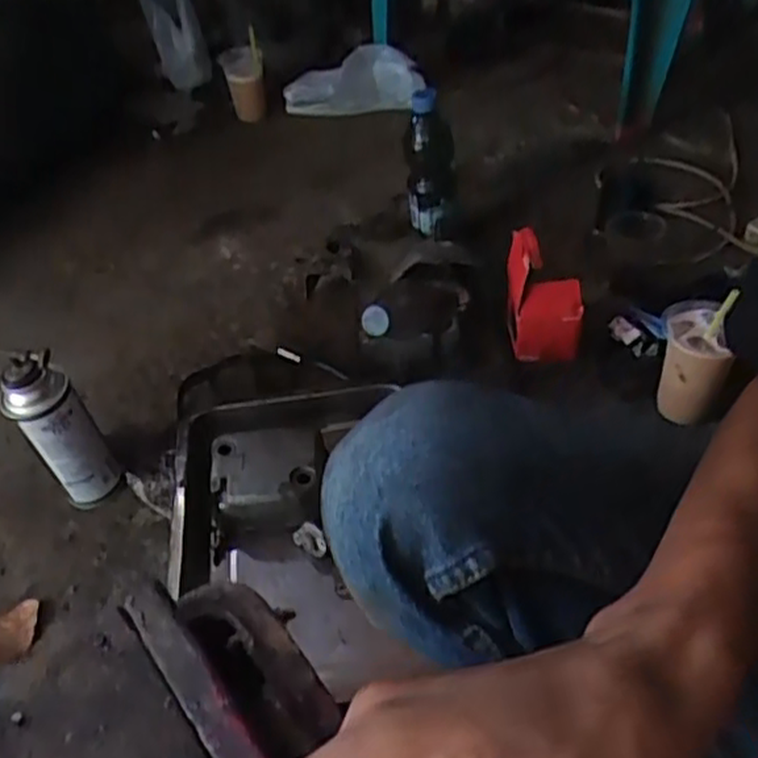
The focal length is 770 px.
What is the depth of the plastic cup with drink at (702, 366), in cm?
81.0
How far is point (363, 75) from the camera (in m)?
1.22
